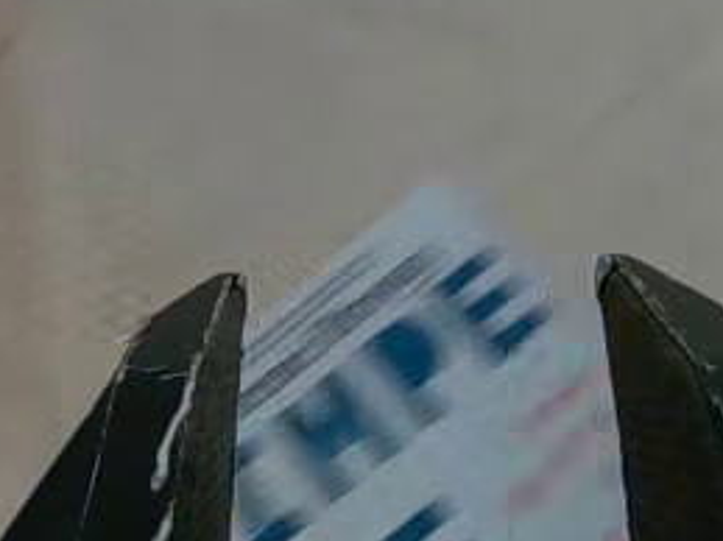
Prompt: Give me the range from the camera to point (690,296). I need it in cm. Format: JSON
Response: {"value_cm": 10.4}

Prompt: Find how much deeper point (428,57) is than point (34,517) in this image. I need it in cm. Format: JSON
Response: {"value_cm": 43.0}

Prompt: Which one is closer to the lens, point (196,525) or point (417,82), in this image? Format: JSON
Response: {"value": "point (196,525)"}

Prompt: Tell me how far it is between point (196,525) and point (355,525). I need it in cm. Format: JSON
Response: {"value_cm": 28.2}

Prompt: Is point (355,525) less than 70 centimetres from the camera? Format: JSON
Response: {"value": true}

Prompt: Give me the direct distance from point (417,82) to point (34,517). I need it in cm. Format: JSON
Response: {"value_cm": 43.5}

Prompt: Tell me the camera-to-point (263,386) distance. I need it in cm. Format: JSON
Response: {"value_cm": 39.7}

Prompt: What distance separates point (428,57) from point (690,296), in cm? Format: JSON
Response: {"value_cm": 41.6}

